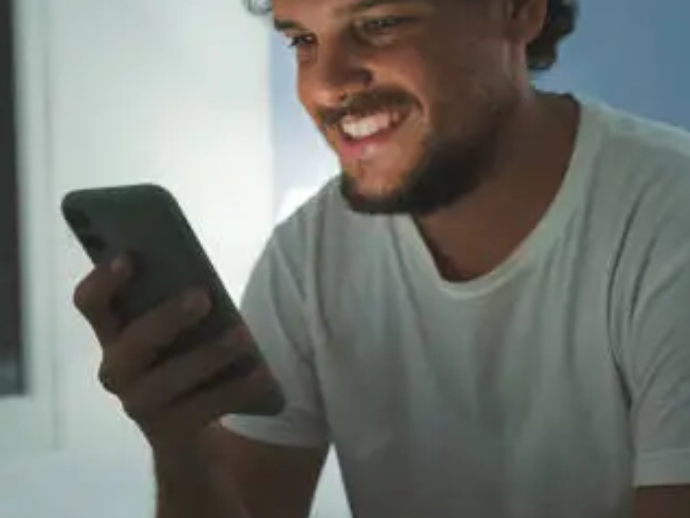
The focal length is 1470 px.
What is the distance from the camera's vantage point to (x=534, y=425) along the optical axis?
97 centimetres

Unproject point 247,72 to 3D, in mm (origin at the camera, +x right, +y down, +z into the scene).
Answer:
(-237, -451, 3560)

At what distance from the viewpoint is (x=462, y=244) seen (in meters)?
1.05

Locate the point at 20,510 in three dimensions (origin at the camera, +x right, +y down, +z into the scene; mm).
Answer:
(-403, 312, 1824)

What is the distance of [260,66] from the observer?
11.8 feet

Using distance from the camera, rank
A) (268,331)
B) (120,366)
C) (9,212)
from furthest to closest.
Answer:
1. (9,212)
2. (268,331)
3. (120,366)

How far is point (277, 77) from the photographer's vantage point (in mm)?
3613

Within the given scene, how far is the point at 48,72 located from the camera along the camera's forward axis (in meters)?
3.12

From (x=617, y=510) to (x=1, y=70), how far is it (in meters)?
2.39

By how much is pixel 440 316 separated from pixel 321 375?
12cm

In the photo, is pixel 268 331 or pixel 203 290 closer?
pixel 203 290

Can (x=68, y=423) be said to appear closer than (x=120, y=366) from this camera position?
No

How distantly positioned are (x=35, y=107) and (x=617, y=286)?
92.0 inches

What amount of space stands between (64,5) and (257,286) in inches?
84.3

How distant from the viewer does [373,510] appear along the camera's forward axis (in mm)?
1079

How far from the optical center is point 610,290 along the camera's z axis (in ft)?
3.07

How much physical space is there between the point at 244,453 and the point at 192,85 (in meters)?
2.36

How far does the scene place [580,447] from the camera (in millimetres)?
959

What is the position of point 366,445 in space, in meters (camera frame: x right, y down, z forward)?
(0.02, 0.14, 1.07)

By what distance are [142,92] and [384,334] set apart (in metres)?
2.31

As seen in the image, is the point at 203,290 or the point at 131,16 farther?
the point at 131,16

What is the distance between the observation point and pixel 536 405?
3.19 feet

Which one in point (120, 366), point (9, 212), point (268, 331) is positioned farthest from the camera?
point (9, 212)
